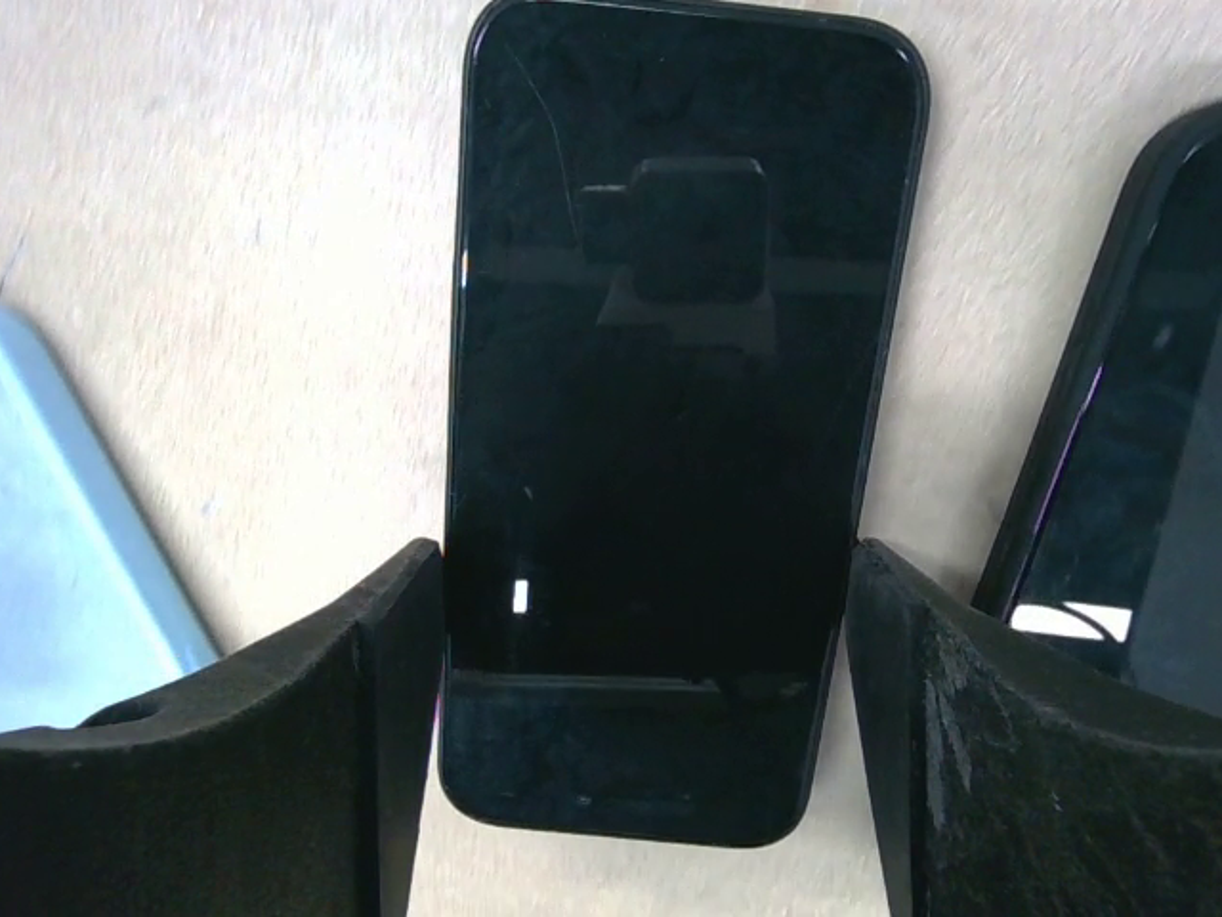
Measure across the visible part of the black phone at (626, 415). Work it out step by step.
Real span ≈ 7.2 cm
Edge pixels: (450, 399), (871, 439)
Apparent span = √((871 - 450)² + (439 - 399)²) = 423 px
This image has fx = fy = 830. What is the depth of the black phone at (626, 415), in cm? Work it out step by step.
Distance = focal length · real span / apparent span = 830 · 7.2 / 423 = 14.1 cm
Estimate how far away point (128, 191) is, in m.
0.157
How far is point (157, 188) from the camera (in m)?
0.155
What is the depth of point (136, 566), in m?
0.170
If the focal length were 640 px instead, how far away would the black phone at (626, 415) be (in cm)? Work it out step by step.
Distance = focal length · real span / apparent span = 640 · 7.2 / 423 = 10.9 cm
